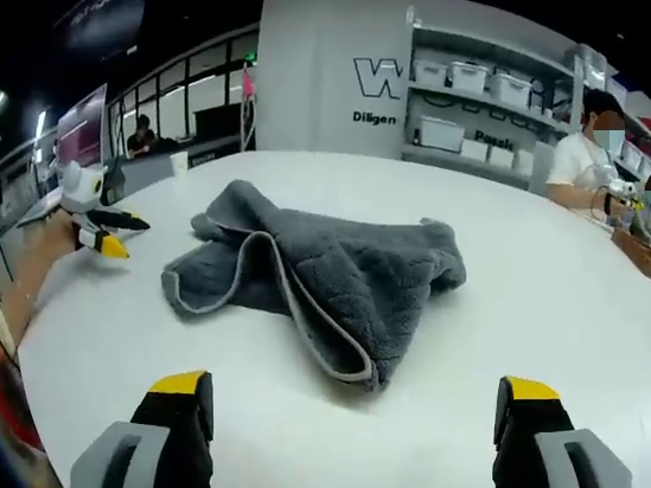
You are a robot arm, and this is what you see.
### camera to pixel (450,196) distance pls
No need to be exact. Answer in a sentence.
Pixel (450,196) appears at a camera distance of 58 centimeters.

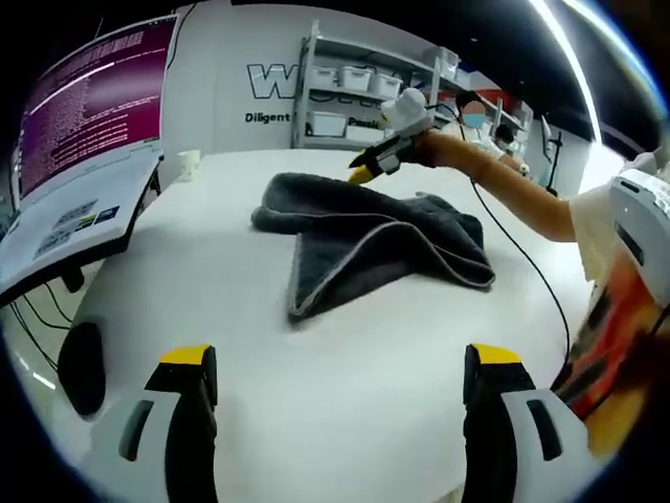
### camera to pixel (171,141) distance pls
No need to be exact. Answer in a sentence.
Pixel (171,141) appears at a camera distance of 171 centimeters.

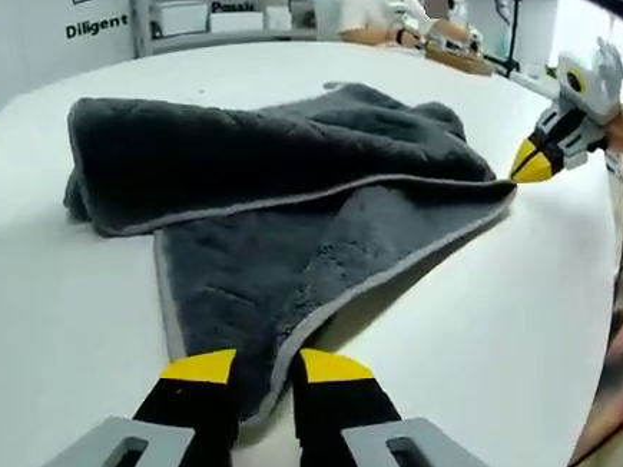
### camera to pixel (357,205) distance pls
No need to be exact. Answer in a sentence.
Pixel (357,205) appears at a camera distance of 20 centimeters.

